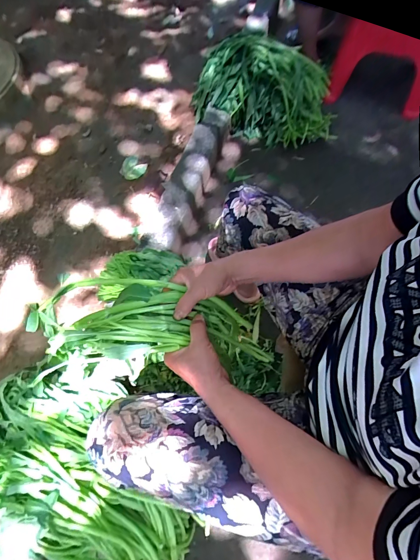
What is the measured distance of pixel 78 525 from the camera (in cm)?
51.2

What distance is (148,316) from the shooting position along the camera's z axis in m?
0.434

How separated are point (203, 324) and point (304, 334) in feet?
0.566

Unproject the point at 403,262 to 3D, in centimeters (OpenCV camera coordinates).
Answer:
(18.1, -1.6, 28.3)

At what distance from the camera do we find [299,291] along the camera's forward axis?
0.470 m

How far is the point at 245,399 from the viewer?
37.5 cm

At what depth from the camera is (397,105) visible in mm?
1171

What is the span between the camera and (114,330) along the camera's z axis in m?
0.397

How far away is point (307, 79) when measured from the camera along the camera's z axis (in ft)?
3.421

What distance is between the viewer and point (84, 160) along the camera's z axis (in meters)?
1.086

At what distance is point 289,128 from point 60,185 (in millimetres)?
852

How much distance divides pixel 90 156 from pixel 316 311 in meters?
0.997

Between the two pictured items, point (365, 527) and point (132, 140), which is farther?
point (132, 140)

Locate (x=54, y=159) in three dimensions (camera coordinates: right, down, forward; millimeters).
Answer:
(-572, -444, 1112)

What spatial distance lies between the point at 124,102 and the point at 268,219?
109.2 centimetres

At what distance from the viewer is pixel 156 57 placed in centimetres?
134.2

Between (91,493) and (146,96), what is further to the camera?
(146,96)

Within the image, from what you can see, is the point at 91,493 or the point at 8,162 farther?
the point at 8,162

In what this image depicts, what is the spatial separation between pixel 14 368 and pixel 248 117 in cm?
112.3

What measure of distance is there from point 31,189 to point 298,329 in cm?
102.1

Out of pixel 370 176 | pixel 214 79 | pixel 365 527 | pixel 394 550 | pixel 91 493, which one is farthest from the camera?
pixel 370 176

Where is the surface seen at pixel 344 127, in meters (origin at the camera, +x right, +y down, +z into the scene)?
(0.535, -0.606, 1.201)

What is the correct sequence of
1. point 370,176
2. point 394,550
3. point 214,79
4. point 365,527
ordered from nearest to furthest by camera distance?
point 394,550 < point 365,527 < point 214,79 < point 370,176
